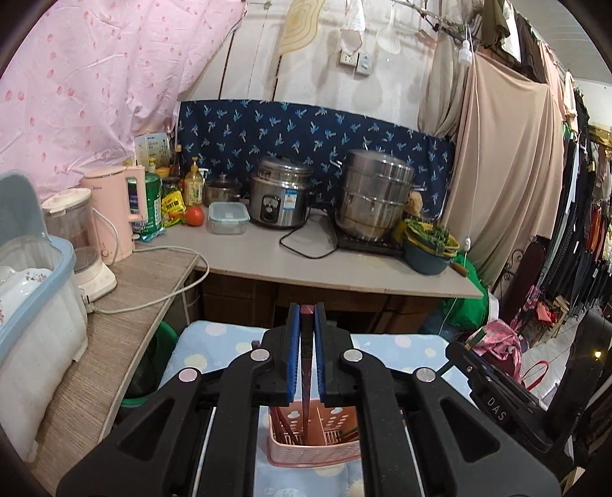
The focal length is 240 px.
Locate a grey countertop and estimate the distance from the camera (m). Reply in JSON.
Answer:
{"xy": [268, 264], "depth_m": 0.701}

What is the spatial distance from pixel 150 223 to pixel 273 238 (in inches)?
17.63

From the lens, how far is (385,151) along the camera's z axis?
1064 millimetres

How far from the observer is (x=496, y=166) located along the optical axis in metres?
0.903

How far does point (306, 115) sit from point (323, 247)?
62.6cm

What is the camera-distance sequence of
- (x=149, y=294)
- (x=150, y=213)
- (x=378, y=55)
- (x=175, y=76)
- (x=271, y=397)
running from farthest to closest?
(x=378, y=55) → (x=175, y=76) → (x=150, y=213) → (x=149, y=294) → (x=271, y=397)

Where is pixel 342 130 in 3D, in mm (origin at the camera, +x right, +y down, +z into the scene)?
(168, -556, 1009)

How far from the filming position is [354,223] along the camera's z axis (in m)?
0.867

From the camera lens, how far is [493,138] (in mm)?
841

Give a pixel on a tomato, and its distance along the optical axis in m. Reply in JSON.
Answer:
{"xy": [195, 216], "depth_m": 0.811}

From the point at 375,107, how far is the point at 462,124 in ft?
1.584

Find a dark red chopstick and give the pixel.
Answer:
(306, 367)

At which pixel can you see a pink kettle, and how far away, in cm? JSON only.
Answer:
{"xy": [119, 214], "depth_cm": 46.7}

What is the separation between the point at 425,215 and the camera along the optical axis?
3.622ft

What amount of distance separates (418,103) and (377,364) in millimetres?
1446

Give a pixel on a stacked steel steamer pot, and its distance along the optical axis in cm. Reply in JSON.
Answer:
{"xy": [373, 195], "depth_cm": 79.4}

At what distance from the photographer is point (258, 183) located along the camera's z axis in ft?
2.819

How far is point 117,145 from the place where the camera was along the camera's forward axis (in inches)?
22.21

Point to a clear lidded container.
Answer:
[228, 218]

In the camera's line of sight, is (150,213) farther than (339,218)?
No

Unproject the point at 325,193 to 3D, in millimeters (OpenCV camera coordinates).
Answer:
(96, -281, 1186)

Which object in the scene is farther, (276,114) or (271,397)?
(276,114)

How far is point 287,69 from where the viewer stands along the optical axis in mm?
946
